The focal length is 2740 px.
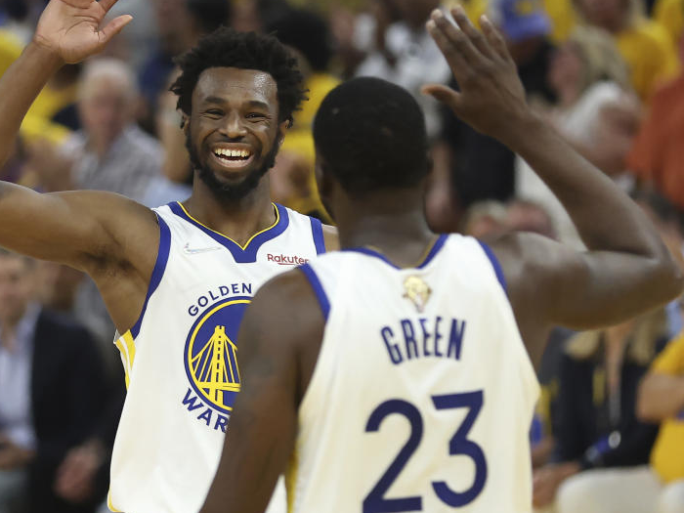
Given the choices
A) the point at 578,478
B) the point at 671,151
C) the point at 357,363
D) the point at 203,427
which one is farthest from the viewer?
the point at 671,151

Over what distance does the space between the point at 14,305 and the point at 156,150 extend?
7.60 ft

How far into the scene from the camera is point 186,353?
738 centimetres

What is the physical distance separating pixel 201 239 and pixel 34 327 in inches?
279

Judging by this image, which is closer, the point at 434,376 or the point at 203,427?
the point at 434,376

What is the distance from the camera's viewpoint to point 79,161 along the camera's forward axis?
17.0 meters

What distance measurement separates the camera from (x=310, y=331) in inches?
215

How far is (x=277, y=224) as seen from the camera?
8.02 meters

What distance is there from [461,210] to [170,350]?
9302mm

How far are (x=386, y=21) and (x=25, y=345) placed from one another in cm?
497

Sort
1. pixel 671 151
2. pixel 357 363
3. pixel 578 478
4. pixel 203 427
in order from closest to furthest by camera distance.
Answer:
pixel 357 363
pixel 203 427
pixel 578 478
pixel 671 151

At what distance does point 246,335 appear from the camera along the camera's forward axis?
5.54 m

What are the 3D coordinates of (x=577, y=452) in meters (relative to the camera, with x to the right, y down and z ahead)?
(1.15, 0.96, 13.37)

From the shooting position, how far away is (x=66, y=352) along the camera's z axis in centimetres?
1443

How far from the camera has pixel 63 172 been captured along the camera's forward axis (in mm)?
16567

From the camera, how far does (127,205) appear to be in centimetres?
752

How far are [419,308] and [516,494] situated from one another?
0.50 metres

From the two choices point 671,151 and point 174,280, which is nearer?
point 174,280

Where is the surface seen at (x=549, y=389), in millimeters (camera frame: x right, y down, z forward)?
(1040, 666, 13733)

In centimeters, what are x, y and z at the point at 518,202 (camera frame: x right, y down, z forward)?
(93, -28, 1442)

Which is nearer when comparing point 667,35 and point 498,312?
point 498,312

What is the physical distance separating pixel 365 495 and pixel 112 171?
444 inches

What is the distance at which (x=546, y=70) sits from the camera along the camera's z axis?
55.7 ft
